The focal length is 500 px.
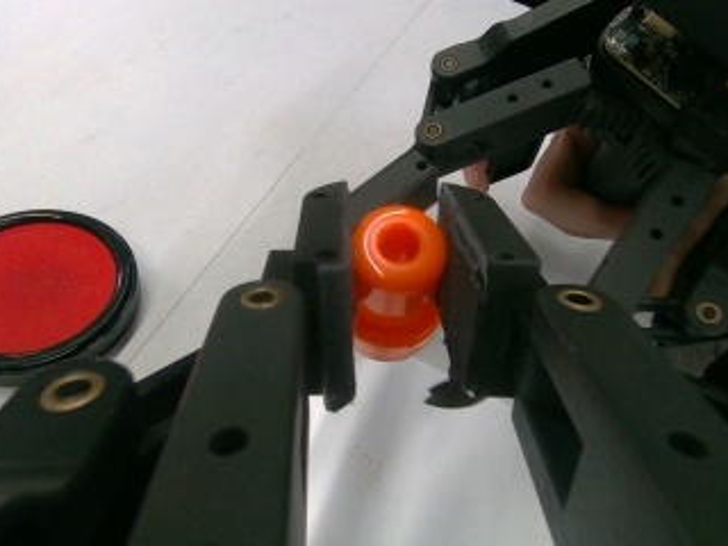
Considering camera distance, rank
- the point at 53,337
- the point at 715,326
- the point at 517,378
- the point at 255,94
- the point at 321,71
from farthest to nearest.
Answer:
the point at 321,71
the point at 255,94
the point at 53,337
the point at 715,326
the point at 517,378

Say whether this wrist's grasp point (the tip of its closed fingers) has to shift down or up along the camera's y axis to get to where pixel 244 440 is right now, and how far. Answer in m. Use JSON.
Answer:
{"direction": "down", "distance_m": 0.023}

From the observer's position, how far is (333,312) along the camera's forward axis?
8.6cm

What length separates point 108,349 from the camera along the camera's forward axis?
0.17m

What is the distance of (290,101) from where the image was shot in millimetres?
280

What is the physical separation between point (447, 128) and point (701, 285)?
7.5 cm

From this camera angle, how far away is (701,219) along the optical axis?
13.4 cm

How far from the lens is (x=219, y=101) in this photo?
26.7 centimetres

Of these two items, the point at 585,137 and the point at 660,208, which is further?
the point at 585,137

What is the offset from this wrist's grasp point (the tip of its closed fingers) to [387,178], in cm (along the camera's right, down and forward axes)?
(0.3, -2.1, 2.8)

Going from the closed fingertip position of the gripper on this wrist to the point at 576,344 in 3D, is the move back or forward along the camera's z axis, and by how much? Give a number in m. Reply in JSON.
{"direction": "back", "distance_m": 0.040}

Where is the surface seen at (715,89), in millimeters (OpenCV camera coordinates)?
(90, -47, 126)

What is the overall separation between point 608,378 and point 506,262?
0.03 meters

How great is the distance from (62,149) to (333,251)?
0.20 meters

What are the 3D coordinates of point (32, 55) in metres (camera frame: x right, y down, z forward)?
(-0.174, -0.114, 0.255)

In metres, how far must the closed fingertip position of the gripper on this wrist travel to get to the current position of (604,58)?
0.09

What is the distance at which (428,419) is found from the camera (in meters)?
0.19

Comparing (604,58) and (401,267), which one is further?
(604,58)

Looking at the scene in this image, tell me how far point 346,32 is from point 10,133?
0.21 metres

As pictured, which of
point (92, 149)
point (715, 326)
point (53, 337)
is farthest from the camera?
point (92, 149)

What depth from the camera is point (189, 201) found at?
224 millimetres

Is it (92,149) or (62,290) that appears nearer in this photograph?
(62,290)

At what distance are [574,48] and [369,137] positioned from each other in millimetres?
143

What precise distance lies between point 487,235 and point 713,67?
90 millimetres

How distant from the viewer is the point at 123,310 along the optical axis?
17.7 cm

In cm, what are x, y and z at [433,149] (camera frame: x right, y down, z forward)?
(1.9, -3.4, 13.7)

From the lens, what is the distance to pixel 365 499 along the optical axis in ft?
0.55
